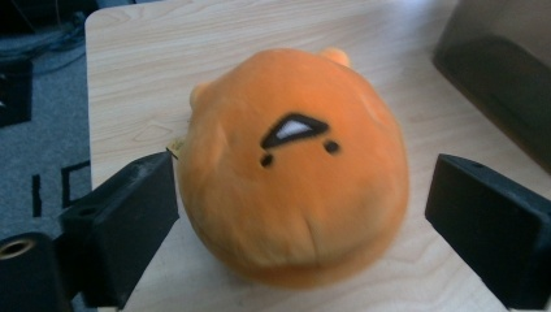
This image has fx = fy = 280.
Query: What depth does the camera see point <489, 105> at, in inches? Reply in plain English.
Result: Point <489, 105> has a depth from the camera of 10.9 inches.
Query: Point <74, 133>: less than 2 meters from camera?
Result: yes
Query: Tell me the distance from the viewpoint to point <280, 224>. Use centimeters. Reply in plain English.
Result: Point <280, 224> is at a depth of 11.8 centimeters.
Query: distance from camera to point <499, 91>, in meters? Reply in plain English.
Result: The estimated depth of point <499, 91> from the camera is 0.285 meters.
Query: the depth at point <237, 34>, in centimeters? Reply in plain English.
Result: The z-distance from the camera to point <237, 34> is 31.3 centimeters.
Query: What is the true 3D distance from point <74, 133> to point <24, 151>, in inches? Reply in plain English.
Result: Point <74, 133> and point <24, 151> sit about 6.2 inches from each other.
